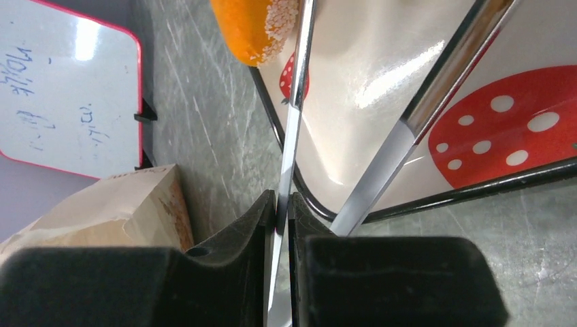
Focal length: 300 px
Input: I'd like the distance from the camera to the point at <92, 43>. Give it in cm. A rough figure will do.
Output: 45 cm
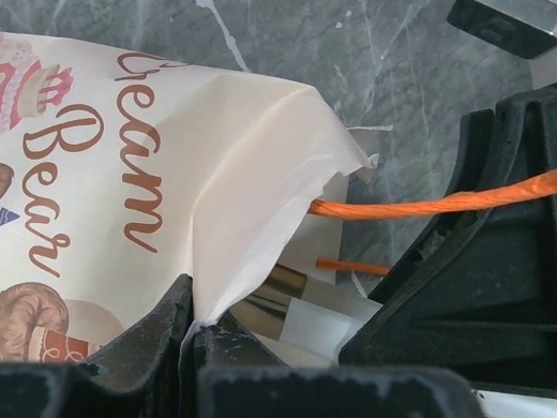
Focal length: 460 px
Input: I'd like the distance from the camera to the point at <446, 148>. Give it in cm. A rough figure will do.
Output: 32 cm
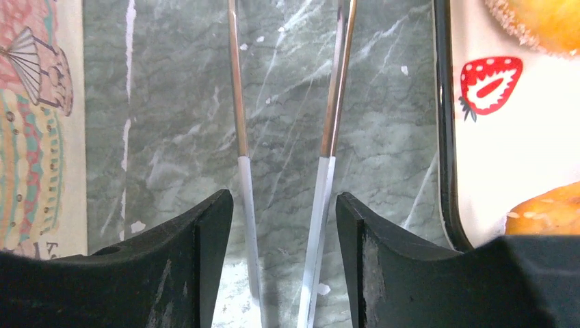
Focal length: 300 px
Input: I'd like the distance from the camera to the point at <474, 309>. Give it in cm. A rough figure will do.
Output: 4 cm
